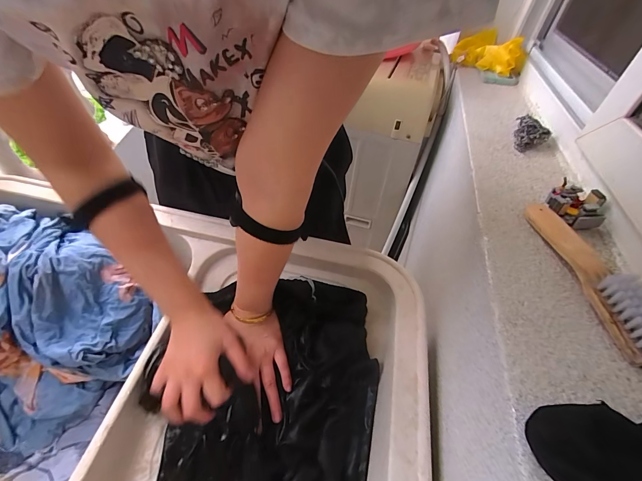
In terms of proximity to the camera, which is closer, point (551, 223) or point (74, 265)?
point (551, 223)

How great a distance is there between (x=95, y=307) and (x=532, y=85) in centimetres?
90.0

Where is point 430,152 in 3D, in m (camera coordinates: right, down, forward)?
(0.295, -0.238, 0.835)

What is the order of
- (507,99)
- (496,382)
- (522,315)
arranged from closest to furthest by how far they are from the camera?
1. (496,382)
2. (522,315)
3. (507,99)

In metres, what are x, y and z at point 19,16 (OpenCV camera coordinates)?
(-0.172, -0.128, 0.177)

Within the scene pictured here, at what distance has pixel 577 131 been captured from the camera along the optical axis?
1.487 ft

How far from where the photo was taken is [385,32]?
0.185 metres

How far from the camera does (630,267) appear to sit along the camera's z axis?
322 mm

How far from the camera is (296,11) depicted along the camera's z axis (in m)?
0.183

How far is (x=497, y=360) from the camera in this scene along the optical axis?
0.272 m

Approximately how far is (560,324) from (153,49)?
40.3 cm

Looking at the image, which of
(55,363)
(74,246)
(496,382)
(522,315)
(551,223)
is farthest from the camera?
(74,246)

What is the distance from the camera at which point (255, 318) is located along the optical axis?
1.414 feet

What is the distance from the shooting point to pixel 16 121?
0.283 meters

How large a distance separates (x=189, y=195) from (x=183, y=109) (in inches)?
11.50

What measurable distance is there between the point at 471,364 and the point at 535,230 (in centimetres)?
18.0

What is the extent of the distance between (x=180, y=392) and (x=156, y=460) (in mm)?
101

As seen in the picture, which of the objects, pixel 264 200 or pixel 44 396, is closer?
pixel 264 200

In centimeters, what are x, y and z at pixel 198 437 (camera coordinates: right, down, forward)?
(-14.9, 23.9, 37.6)

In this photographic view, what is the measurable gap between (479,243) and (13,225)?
68.8cm

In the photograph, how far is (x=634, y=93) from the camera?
0.353 meters

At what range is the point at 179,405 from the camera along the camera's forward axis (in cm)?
36.6

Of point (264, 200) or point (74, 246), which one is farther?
point (74, 246)
